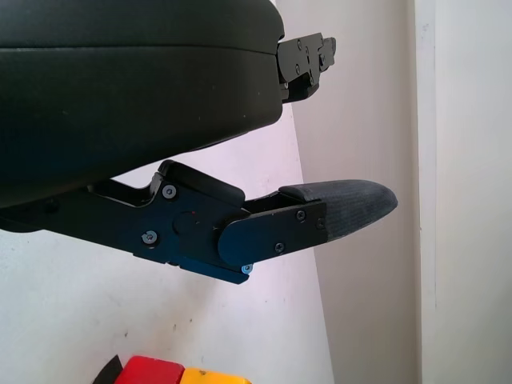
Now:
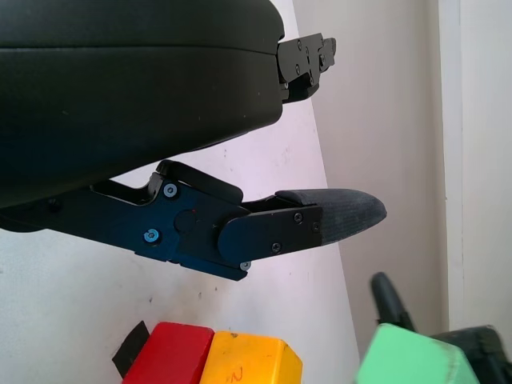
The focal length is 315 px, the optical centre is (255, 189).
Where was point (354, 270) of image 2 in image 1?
[332, 298]
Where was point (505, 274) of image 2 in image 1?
[473, 308]
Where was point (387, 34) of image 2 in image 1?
[366, 79]
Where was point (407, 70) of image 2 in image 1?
[384, 112]
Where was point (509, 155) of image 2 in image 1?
[475, 195]
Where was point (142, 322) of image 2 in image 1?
[116, 356]
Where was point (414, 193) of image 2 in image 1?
[390, 226]
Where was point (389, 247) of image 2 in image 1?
[365, 277]
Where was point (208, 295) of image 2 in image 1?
[183, 327]
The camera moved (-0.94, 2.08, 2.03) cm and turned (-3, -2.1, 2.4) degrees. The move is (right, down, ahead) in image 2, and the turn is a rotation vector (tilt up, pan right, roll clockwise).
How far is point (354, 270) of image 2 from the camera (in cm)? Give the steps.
Match in image 1: (332, 298)
Lens distortion: small
With the camera's turn undone = (332, 298) rotated by (3, 2.1, -2.4) degrees = (347, 277)
Disparity in x = 347 - 354 = -7 px, too small to triangulate
Depth by eye ≈ 67.9 cm
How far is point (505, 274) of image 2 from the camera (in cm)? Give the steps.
Match in image 1: (473, 308)
Lens distortion: small
With the camera's turn undone = (473, 308) rotated by (3, 2.1, -2.4) degrees = (491, 283)
Disparity in x = 491 - 505 = -14 px
Pixels from centre = 491 - 255 = 236 px
Depth = (focal length × move right - pixels from centre × move ahead) / disparity = (315 × (-0.94) - 236 × 2.03) / (-14) = (-296.1 - 479.08) / (-14) = -775.18 / (-14) = 55.4 cm
